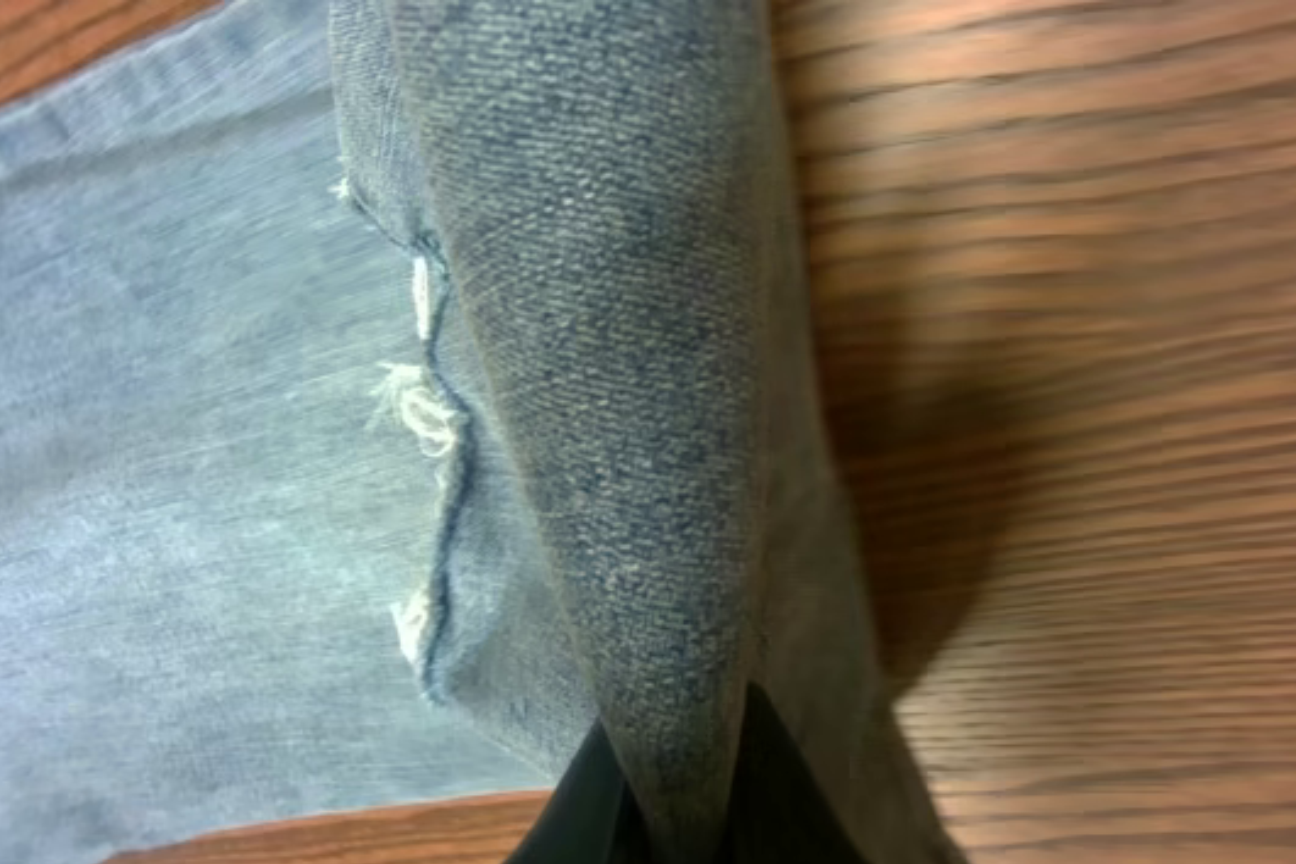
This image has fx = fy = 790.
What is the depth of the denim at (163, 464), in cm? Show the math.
Physical size ≈ 22.4 cm
Edges: (91, 69), (230, 822)
Apparent size = √((230 - 91)² + (822 - 69)²) = 766 px
Distance from the camera = focal length · physical size / apparent size = 790 · 22.4 / 766 = 23.1 cm
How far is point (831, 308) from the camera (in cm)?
16.1
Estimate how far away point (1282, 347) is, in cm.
14.0
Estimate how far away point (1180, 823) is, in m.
0.172
